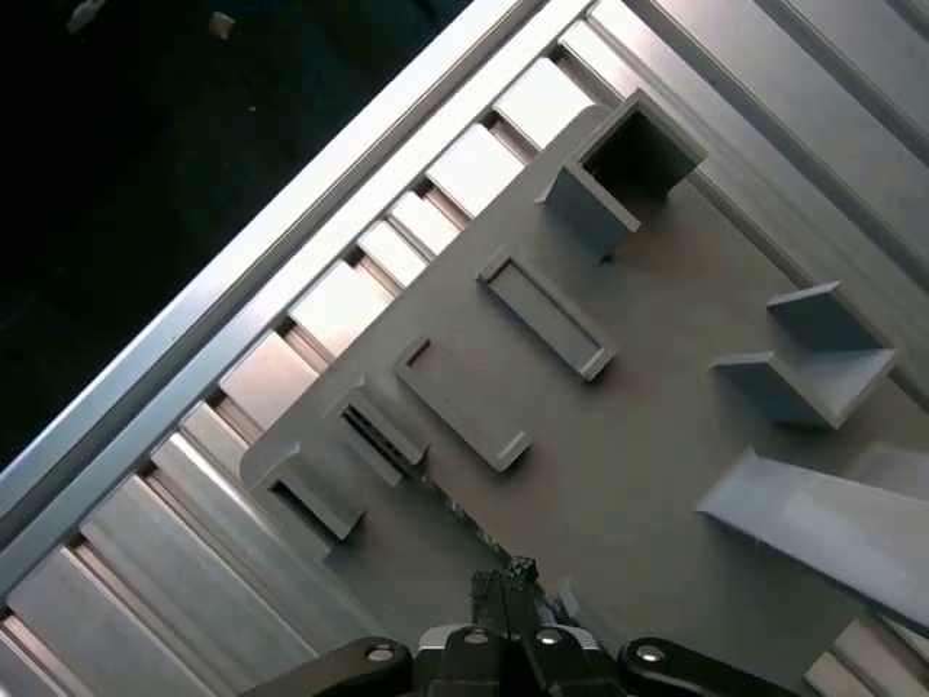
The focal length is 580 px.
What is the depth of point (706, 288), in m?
0.226
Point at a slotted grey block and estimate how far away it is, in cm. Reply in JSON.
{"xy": [530, 294], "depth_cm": 21.6}
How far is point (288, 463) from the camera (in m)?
0.203
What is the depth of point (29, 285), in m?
1.025
